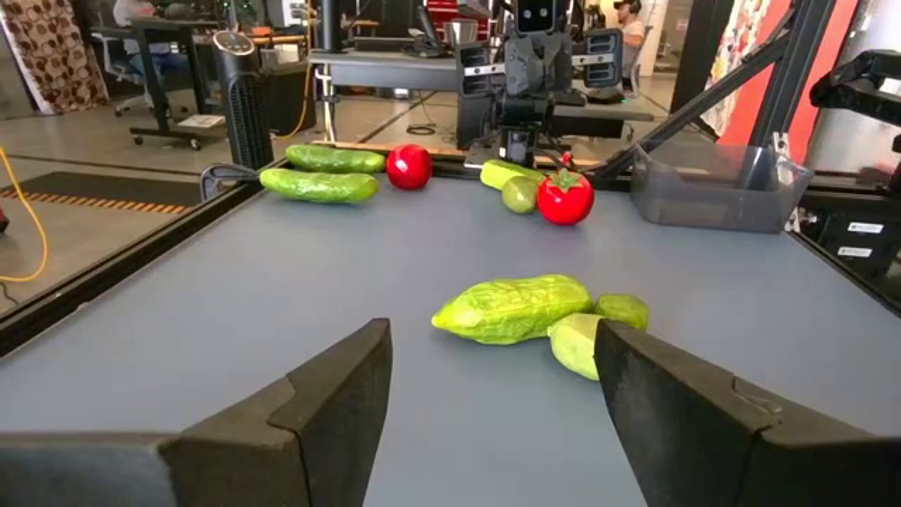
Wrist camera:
1. If a vertical line swept across the image from right to left, which would it hit last: the green cucumber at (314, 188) or the glossy red tomato at (565, 190)? Format: JSON
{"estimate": "the green cucumber"}
2. For a person standing opposite the camera and facing it, which side of the glossy red tomato at (565, 190) is the green cucumber on from their point of view, left or right? Format: JSON
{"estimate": "right"}
